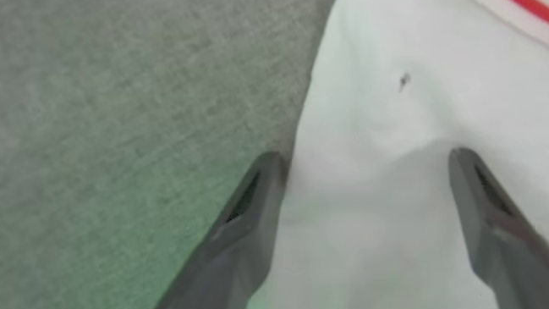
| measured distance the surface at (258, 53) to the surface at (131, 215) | 6.3 centimetres. |
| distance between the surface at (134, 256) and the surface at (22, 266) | 3.5 centimetres. |
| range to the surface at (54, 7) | 14.5 centimetres. |
